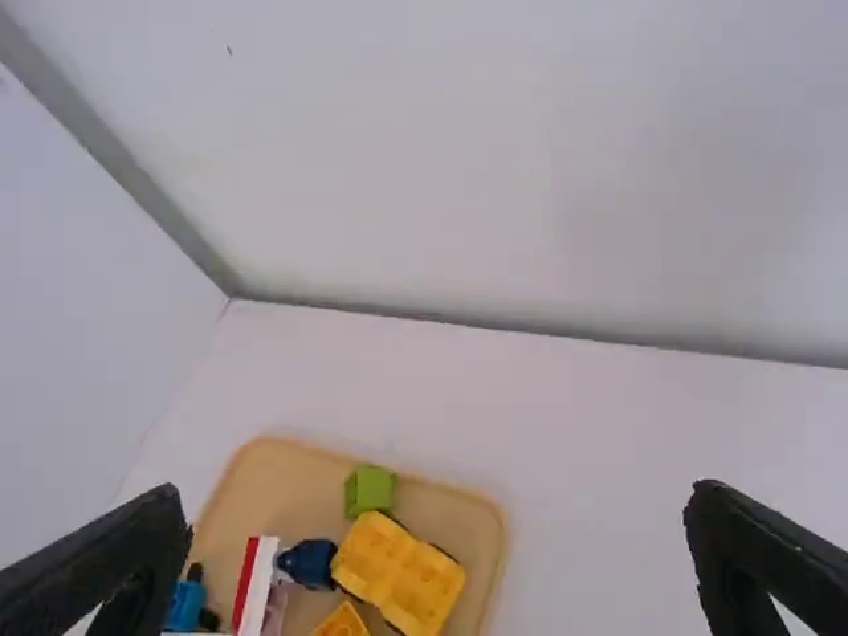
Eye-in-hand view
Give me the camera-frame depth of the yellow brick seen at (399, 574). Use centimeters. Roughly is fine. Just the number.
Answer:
37
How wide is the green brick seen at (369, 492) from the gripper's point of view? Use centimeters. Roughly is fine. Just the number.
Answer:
4
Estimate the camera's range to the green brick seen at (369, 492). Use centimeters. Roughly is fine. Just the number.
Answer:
42
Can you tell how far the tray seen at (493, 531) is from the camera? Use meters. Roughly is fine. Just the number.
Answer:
0.39
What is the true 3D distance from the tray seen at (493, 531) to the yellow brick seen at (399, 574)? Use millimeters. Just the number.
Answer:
76
